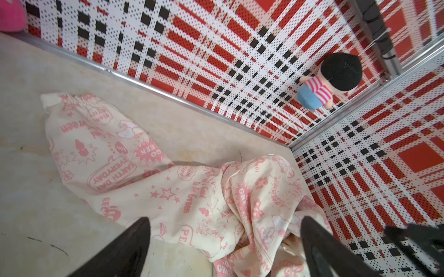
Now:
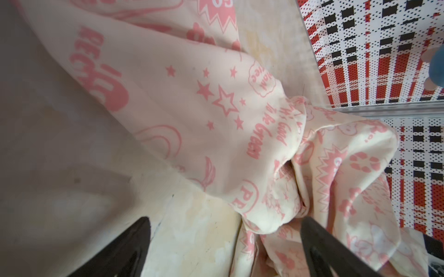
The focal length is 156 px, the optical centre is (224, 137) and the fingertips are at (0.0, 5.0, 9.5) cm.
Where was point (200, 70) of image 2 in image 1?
[150, 187]
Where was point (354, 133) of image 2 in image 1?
[246, 171]
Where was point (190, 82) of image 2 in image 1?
[146, 194]
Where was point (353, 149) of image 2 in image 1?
[249, 179]
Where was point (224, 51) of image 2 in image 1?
[159, 173]
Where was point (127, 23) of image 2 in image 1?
[116, 188]
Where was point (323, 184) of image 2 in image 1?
[239, 207]
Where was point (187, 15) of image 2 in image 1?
[139, 169]
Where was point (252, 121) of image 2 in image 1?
[185, 194]
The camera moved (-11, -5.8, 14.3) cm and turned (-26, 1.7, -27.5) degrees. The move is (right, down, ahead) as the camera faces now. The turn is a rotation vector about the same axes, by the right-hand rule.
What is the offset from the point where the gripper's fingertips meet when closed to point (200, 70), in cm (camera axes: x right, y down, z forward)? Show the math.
Match in image 1: (150, 187)
Lens distortion: small
With the camera's turn undone = (150, 187) rotated by (26, -1.7, 27.5) degrees = (145, 75)
Shift in x = 145 - 200 = -55 px
Pixels from centre = 145 - 224 = -79 px
Depth = (focal length * move right - pixels from centre * move ahead) / shift = (156 * (-11) - (-79) * 14.3) / (-55) = (-1716 - (-1129.7)) / (-55) = -586.3 / (-55) = 10.7 cm
Right of the camera ≈ -1.6 cm
Down from the camera ≈ -4.3 cm
From the fingertips = (right, down, depth) - fingertips = (-1.6, -4.3, 10.7) - (0.0, 5.0, 9.5) = (-1.6, -9.3, 1.2) cm
Between the fingers? no
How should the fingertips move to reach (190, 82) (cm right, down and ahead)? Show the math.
Match in image 1: (146, 194)
Lens distortion: small
With the camera's turn undone = (146, 194) rotated by (26, -1.7, 27.5) degrees = (140, 80)
Shift in x = 140 - 190 = -50 px
Pixels from centre = 140 - 224 = -84 px
Depth = (focal length * move right - pixels from centre * move ahead) / shift = (156 * (-11) - (-84) * 14.3) / (-50) = (-1716 - (-1201.2)) / (-50) = -514.8 / (-50) = 10.3 cm
Right of the camera ≈ -2.2 cm
Down from the camera ≈ -3.4 cm
From the fingertips = (right, down, depth) - fingertips = (-2.2, -3.4, 10.3) - (0.0, 5.0, 9.5) = (-2.2, -8.4, 0.8) cm
Between the fingers? no
